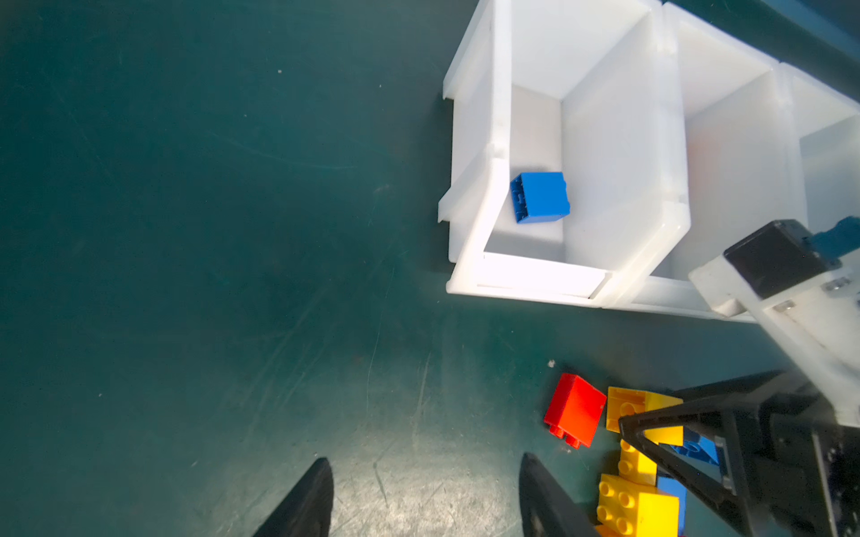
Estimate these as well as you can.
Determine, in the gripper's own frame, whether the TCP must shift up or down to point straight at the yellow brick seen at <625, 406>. down
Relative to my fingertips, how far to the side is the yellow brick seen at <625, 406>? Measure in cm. 15.4 to the right
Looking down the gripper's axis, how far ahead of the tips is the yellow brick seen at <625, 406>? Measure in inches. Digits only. 4.1
